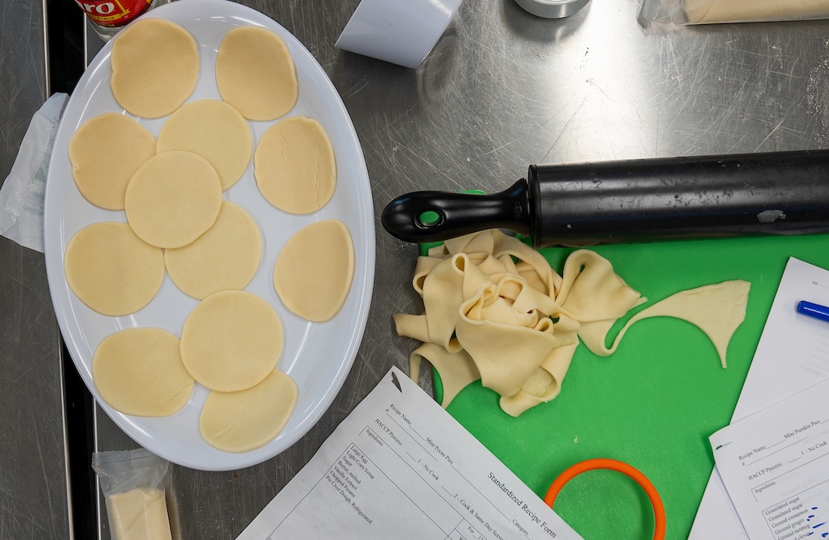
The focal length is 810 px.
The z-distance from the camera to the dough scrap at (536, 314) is 60 centimetres.
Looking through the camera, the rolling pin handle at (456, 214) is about 56 centimetres away.
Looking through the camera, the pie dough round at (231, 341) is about 59 centimetres away.
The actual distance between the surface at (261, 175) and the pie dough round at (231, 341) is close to 12 centimetres.
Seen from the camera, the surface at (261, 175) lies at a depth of 60 centimetres.
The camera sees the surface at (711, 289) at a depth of 61 centimetres.
